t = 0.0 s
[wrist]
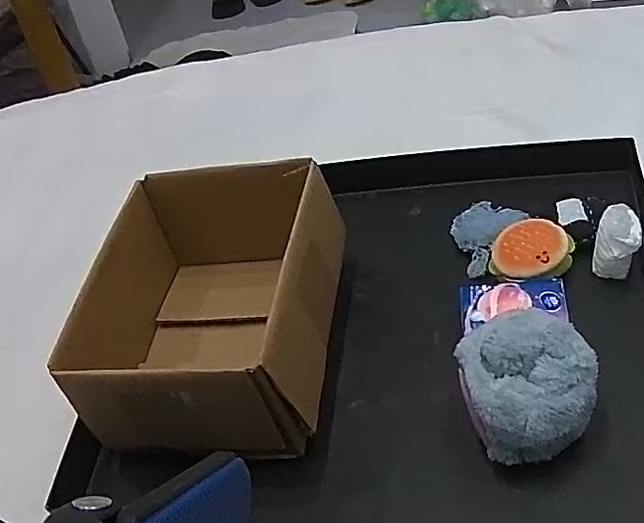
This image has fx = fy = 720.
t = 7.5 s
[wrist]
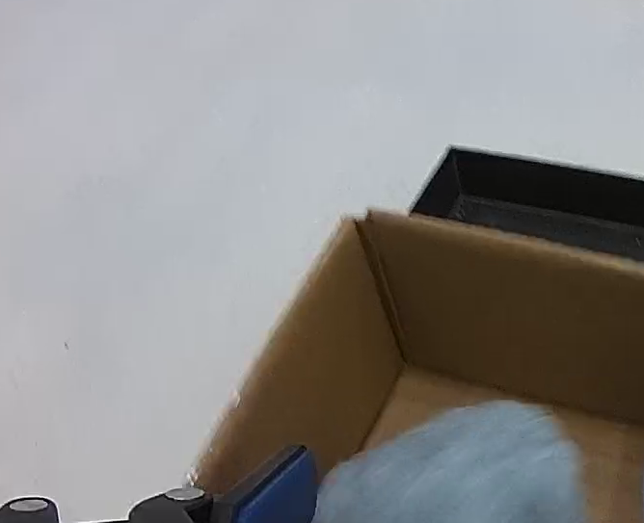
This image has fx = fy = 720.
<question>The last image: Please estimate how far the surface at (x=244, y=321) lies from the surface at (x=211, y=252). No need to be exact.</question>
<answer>~6 centimetres.</answer>
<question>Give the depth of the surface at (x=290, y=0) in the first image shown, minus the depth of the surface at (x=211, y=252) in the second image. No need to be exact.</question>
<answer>180 centimetres.</answer>
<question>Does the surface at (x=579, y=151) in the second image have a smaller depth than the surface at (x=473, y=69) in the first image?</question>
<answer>Yep.</answer>
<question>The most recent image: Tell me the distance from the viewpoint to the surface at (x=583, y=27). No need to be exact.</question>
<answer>~48 centimetres.</answer>
